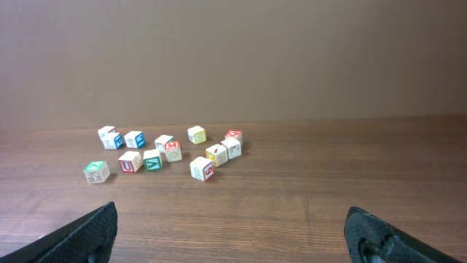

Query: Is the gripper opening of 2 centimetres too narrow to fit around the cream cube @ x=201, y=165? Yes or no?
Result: yes
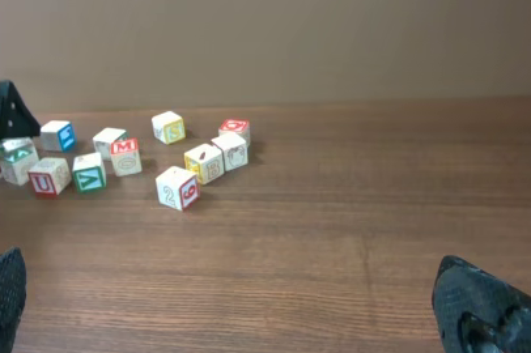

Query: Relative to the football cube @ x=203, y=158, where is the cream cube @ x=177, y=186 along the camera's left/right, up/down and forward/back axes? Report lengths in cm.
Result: left: 2.3 centimetres, down: 2.3 centimetres, back: 3.8 centimetres
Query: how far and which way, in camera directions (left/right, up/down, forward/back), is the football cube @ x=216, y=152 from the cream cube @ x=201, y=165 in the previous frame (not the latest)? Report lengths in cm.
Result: right: 2.3 centimetres, up: 2.0 centimetres, forward: 3.4 centimetres
